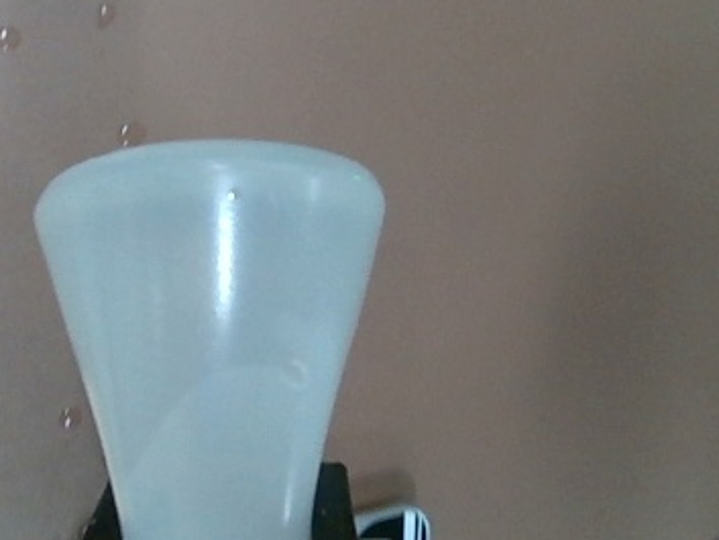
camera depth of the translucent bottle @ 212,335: 12.6 centimeters.
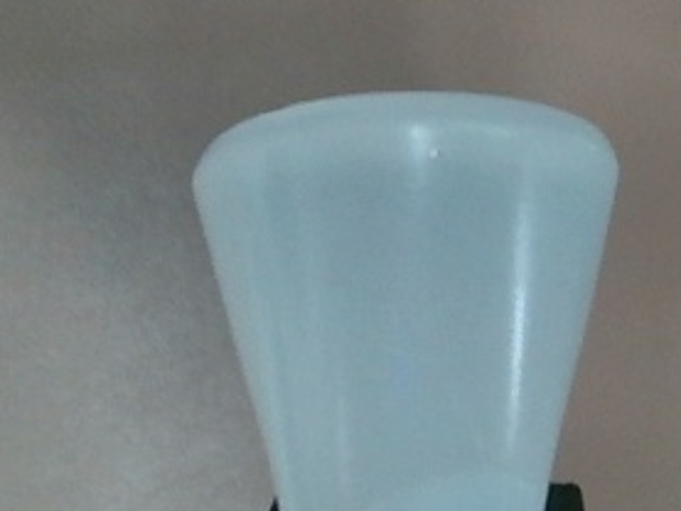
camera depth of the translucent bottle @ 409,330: 12.7 centimeters.
